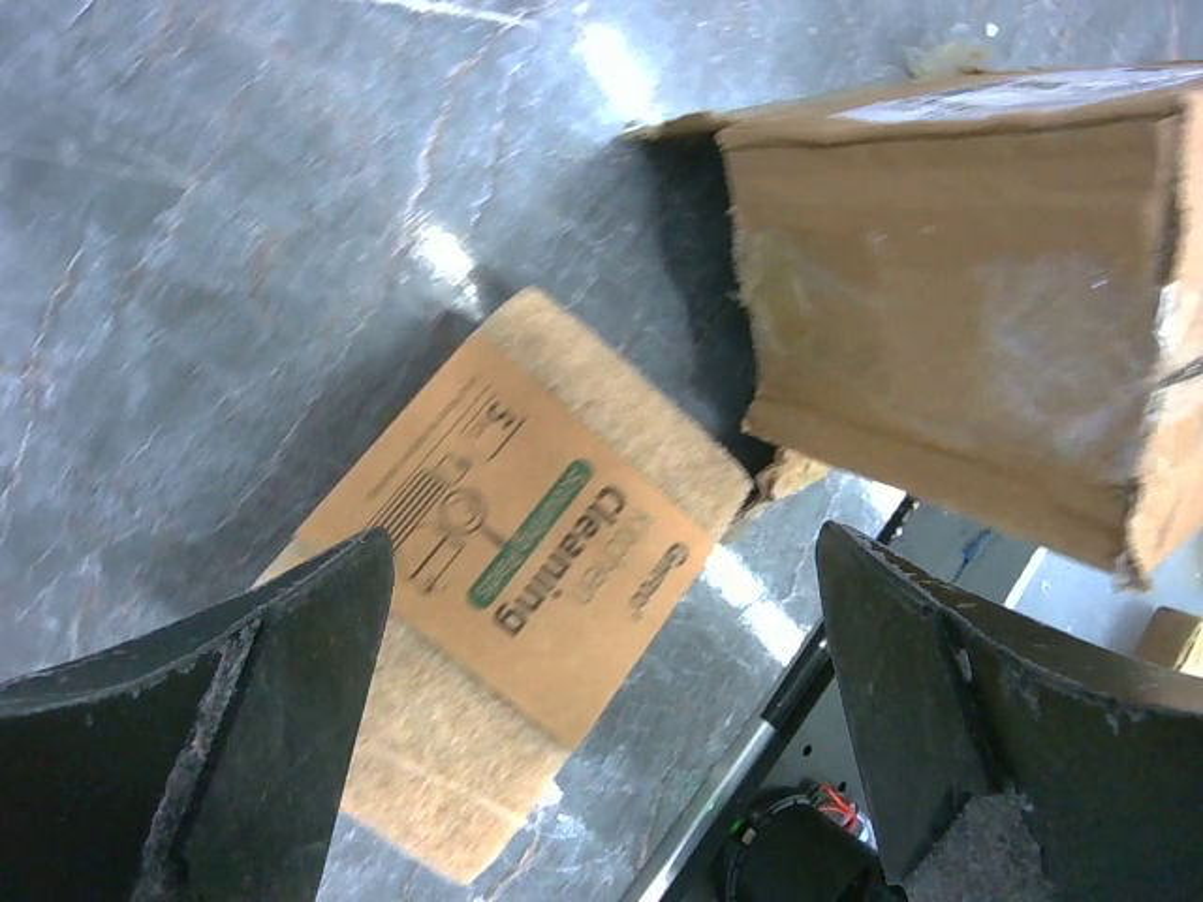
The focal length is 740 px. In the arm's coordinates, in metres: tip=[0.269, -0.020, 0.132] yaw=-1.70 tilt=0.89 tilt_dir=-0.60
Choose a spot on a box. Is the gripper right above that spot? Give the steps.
Box: pixel (970, 248)
Going straight down, the gripper lands at: (488, 494)
Error right in the image ≈ 0.098 m
Error up in the image ≈ 0.065 m
Image right, in the arm's axes = (cos(yaw), sin(yaw)) = (cos(-1.70), sin(-1.70)) = (-0.129, -0.992)
Image up, in the arm's axes = (-sin(yaw), cos(yaw)) = (0.992, -0.129)
Move = error right · image right + error up · image up = 0.098 · (-0.129, -0.992) + 0.065 · (0.992, -0.129) = (0.052, -0.106) m
New position = tip + move = (0.269, -0.020) + (0.052, -0.106) = (0.321, -0.126) m
Distance to move = √(0.052² + (-0.106)²) = 0.118 m
Lined up (within 0.02 m)? 0.118 ≥ 0.02, so no
